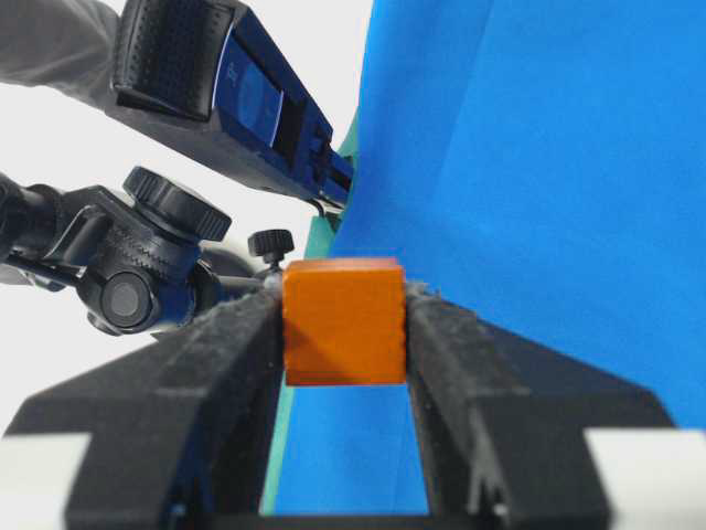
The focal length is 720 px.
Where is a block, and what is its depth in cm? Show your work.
Position in the image: (343, 321)
Edges: (284, 322), (405, 322)
Apparent size = 405 - 284 = 121 px
True size ≈ 2.3 cm
Depth = focal length * true size / apparent size = 720 * 2.3 / 121 = 13.7 cm
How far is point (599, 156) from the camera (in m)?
0.381
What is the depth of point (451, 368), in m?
0.103
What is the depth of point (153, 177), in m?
0.278
